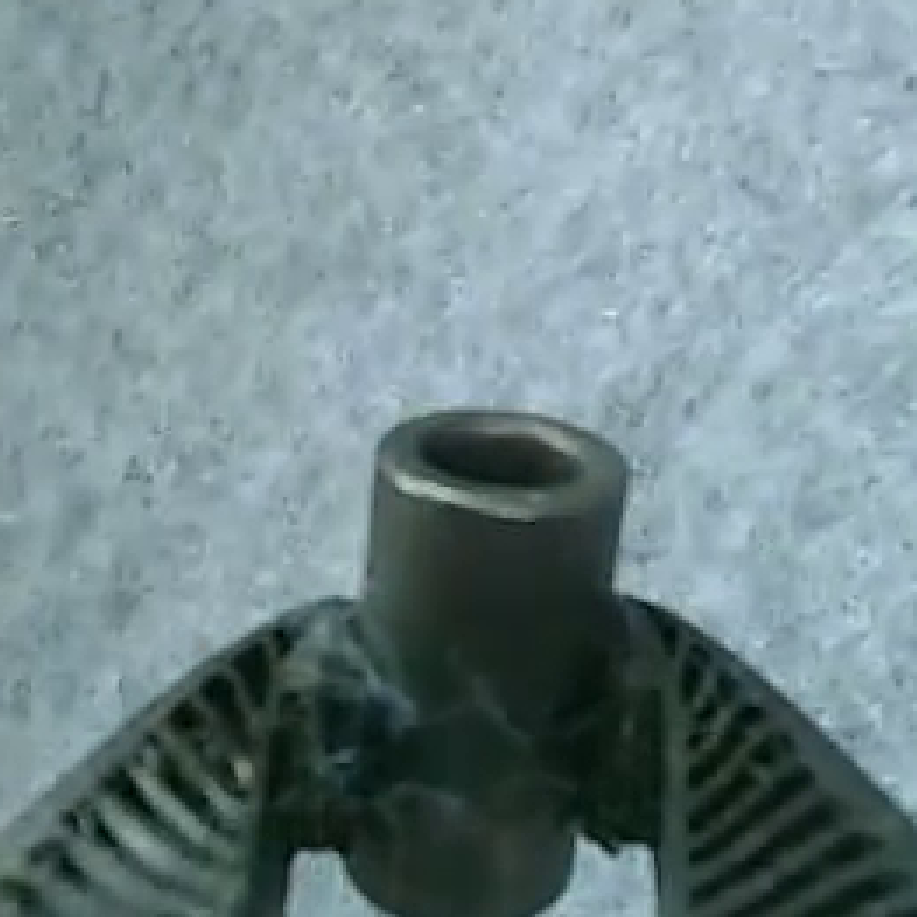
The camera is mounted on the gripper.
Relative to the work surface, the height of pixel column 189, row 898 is 4.3 inches.
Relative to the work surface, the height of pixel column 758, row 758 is 3.3 inches.
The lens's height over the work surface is 7.3 inches.
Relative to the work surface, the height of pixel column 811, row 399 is 0.0 inches.
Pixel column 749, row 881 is 3.7 inches above the work surface.
